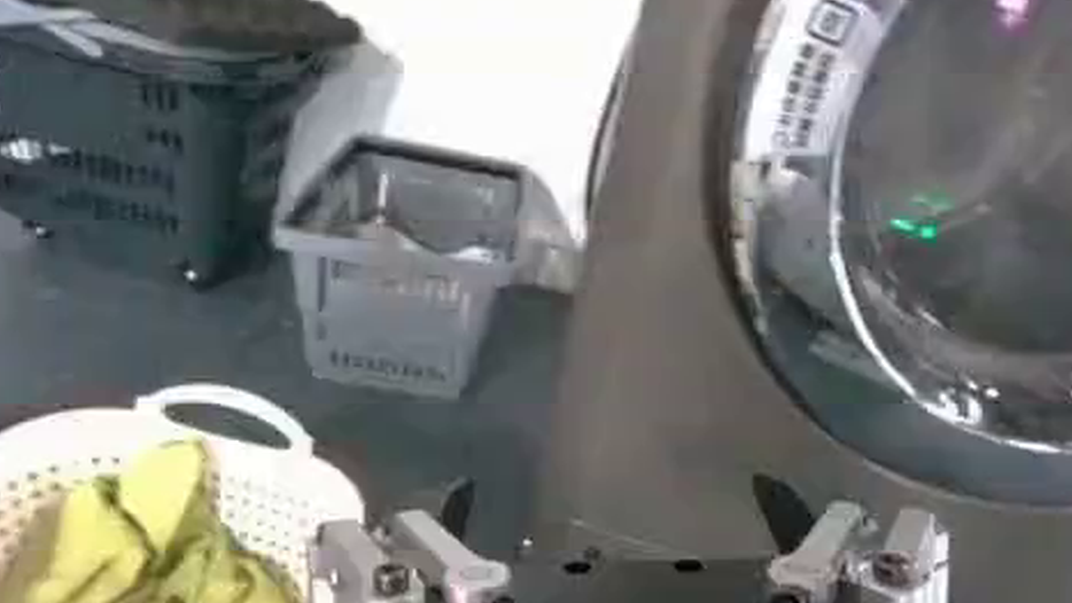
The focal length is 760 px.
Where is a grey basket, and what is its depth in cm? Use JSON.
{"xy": [375, 301], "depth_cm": 92.8}
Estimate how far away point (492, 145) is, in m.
1.269
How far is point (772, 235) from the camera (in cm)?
51.1
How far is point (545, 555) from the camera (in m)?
0.703
